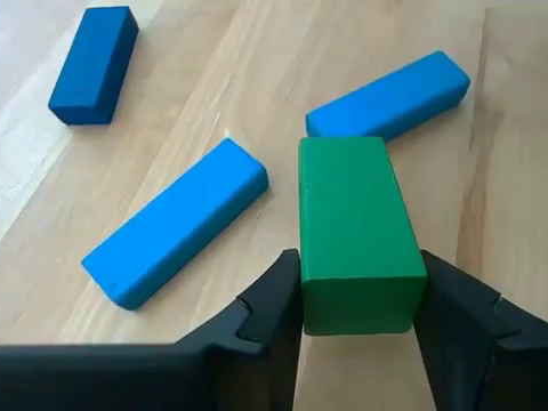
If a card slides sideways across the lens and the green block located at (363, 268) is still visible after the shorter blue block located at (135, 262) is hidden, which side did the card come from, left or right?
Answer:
left
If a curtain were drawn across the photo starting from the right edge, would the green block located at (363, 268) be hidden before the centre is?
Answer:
yes
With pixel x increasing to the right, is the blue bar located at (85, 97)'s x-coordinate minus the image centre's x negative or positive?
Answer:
negative
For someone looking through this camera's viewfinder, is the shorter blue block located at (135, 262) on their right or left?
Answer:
left
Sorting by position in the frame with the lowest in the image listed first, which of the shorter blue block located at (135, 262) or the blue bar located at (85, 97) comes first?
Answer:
the shorter blue block
